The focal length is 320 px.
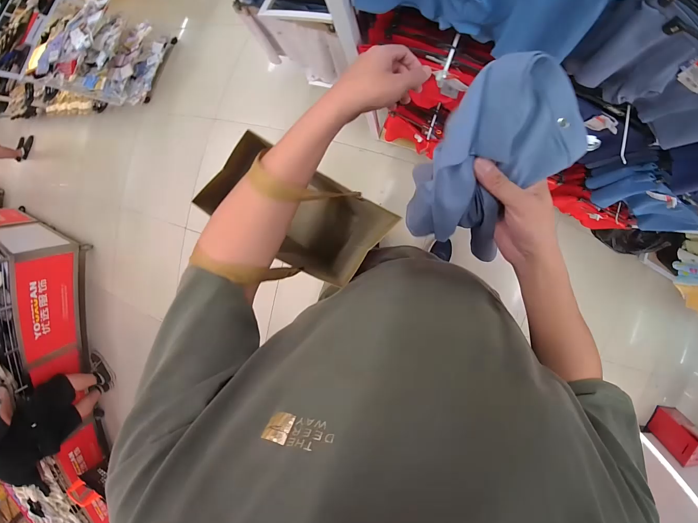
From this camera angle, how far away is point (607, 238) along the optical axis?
3.879ft

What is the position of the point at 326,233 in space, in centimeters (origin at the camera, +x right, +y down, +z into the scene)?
(-5.1, -6.5, 72.3)

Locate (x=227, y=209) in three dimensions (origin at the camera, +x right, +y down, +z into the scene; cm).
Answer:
(-12.0, -5.2, 29.7)

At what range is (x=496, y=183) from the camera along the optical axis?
0.26m

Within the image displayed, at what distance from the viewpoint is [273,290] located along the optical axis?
5.057ft

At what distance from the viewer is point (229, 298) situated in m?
0.27

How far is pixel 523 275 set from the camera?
29.5cm

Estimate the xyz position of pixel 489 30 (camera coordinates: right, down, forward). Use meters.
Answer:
(0.209, -0.365, 0.363)

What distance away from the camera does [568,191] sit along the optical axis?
0.89 metres

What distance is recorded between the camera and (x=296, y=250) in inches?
27.84

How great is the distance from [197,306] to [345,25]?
501mm

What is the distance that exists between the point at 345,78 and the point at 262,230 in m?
0.18

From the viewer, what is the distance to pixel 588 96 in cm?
44.5

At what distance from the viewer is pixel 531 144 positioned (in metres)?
0.24
